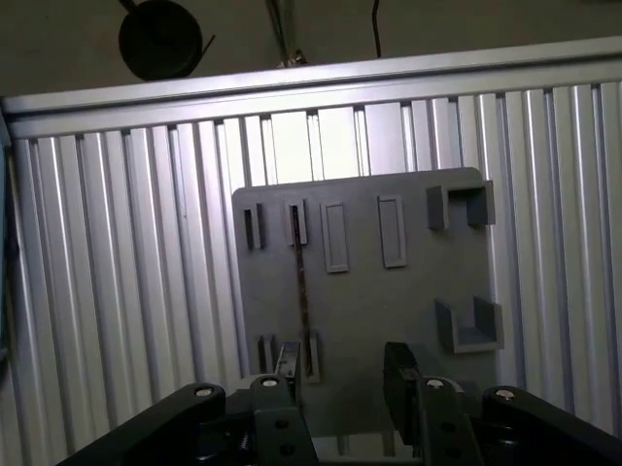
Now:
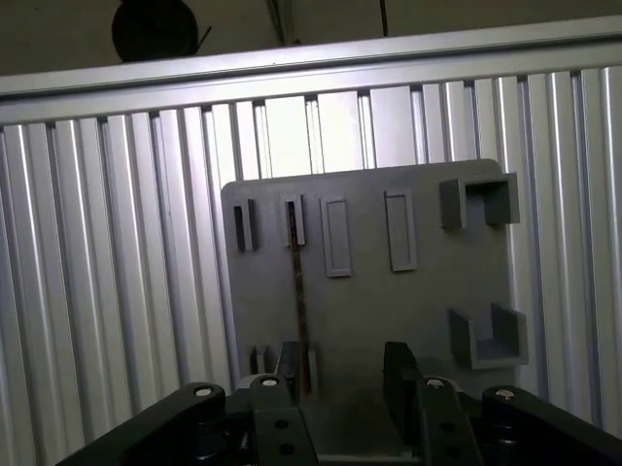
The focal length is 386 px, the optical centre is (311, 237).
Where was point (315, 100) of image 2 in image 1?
[316, 114]
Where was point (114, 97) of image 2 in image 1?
[136, 112]
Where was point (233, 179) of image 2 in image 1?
[243, 185]
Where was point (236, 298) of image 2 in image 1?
[245, 291]
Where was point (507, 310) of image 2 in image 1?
[487, 301]
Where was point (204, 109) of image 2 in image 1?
[216, 122]
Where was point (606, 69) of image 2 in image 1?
[575, 87]
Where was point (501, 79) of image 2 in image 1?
[481, 95]
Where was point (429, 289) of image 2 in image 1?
[417, 283]
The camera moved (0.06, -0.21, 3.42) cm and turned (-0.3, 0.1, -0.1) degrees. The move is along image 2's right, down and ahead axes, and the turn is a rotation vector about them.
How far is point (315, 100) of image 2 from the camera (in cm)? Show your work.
Same point in image 1: (316, 114)
Lens distortion: small
Without the rotation = (316, 114) rotated by (0.3, -0.1, 0.1) degrees = (316, 112)
Disparity in y = 112 - 100 = 12 px
Pixels from centre = 112 - 237 = -125 px
Depth = (focal length × move down - pixels from centre × move ahead) / disparity = (386 × (-0.21) - (-125) × 3.42) / 12 = (-81.06 - (-427.5)) / 12 = 346.44 / 12 = 28.9 cm
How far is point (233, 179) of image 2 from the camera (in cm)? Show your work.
Same point in image 1: (243, 185)
Lens distortion: small
Without the rotation = (243, 185) rotated by (0.3, -0.1, 0.1) degrees = (242, 183)
Disparity in x = 242 - 233 = 9 px, too small to triangulate
Depth by eye ≈ 28.8 cm
